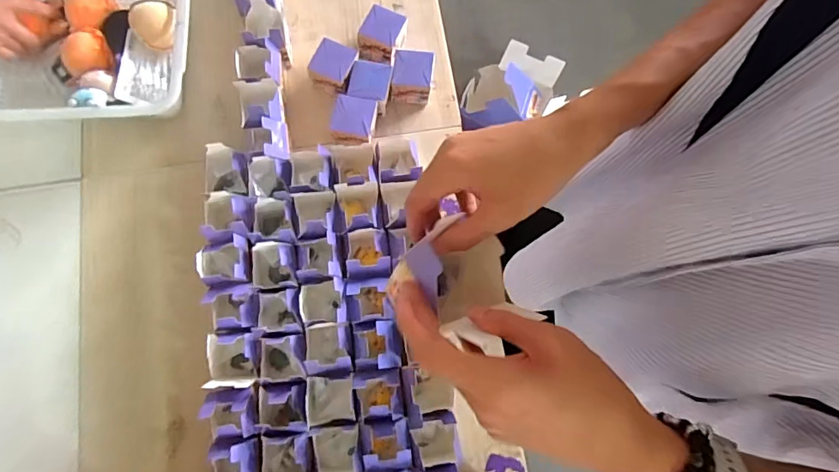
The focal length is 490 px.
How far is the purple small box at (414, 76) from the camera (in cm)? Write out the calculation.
Opposite edges: (412, 50), (412, 104)
Physical size ≈ 8.3 cm
Size in the image = 104 - 50 = 54 px
Distance = focal length × physical size / size in the image = 490 × 8.3 / 54 = 75.3 cm
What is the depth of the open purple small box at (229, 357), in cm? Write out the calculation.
Opposite edges: (233, 334), (233, 387)
Physical size ≈ 7.1 cm
Size in the image = 387 - 334 = 53 px
Distance = focal length × physical size / size in the image = 490 × 7.1 / 53 = 65.6 cm
